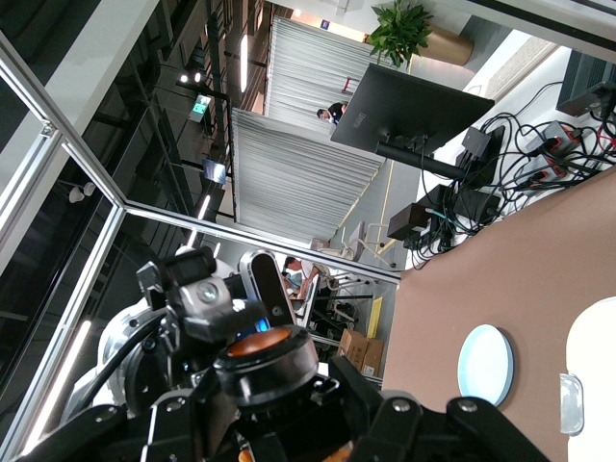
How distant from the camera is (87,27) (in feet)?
9.199

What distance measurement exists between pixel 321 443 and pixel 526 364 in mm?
745

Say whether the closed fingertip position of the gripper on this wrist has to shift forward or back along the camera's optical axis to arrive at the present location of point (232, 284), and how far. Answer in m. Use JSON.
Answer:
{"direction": "forward", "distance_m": 0.089}

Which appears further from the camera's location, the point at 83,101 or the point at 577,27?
the point at 83,101

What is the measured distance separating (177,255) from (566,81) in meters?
0.867

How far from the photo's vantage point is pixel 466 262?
3.442ft

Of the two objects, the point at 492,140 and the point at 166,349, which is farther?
the point at 492,140

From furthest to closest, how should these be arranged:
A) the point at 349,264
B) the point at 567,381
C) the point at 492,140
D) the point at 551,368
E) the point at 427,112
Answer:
the point at 349,264, the point at 492,140, the point at 427,112, the point at 551,368, the point at 567,381

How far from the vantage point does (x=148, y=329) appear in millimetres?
232

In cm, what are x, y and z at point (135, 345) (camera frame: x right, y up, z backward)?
(-11.1, -7.1, -23.4)

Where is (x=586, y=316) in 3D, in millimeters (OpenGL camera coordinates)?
(325, -98, -433)

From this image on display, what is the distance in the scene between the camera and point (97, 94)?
2.674 meters

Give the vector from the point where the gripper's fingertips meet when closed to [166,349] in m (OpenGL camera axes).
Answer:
(-0.073, -0.009, -0.052)

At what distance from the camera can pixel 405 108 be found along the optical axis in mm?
984

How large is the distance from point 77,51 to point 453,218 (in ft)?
9.695

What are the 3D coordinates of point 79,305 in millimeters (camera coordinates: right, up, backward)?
(-814, -258, -1303)

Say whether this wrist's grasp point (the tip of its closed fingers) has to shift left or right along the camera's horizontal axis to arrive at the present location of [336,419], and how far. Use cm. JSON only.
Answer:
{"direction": "right", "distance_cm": 2.0}

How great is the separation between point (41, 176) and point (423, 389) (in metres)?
1.172

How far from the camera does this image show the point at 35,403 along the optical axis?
1.196 metres

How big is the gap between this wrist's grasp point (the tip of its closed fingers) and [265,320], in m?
0.047

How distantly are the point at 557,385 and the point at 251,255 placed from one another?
64.0 cm

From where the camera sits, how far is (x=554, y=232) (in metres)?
0.740

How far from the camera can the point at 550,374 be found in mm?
652

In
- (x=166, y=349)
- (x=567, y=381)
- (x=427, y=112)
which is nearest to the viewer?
(x=166, y=349)

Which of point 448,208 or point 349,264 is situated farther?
point 349,264

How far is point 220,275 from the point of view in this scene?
25.2cm

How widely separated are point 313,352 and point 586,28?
0.482 m
